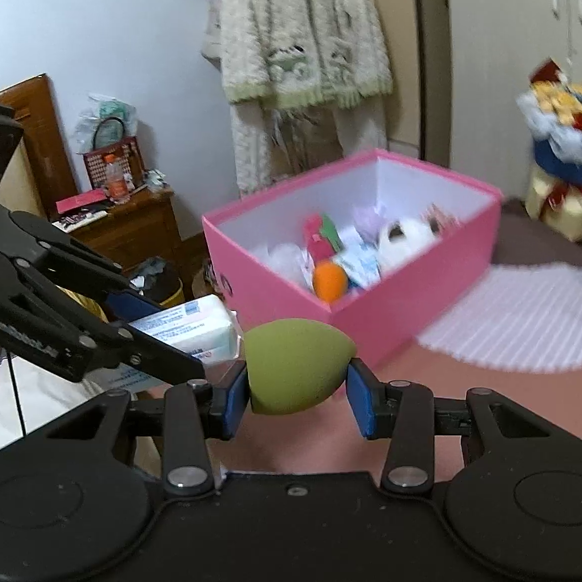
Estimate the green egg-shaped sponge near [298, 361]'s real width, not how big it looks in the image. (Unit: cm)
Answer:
Something like 4.1 centimetres.
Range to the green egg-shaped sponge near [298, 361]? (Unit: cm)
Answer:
About 13.2 centimetres from the camera.
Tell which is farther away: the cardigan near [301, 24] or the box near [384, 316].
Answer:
The cardigan is the farther one.
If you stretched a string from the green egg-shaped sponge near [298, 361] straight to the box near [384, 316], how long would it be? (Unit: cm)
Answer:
Just about 19.1 centimetres.
